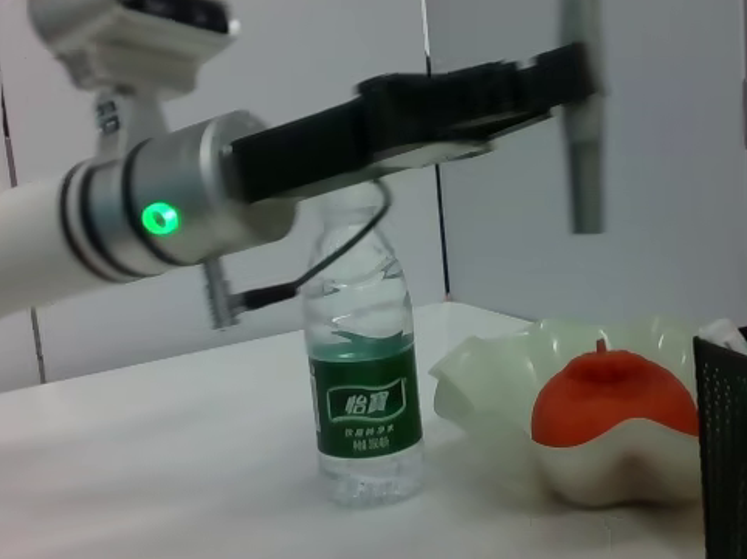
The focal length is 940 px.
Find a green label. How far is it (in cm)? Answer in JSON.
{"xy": [366, 400], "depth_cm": 49.9}
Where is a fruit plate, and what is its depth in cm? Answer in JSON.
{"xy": [490, 381], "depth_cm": 58.9}
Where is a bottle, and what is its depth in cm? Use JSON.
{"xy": [355, 304], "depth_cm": 49.9}
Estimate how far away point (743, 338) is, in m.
0.38
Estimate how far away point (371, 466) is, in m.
0.51
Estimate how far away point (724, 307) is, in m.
0.69
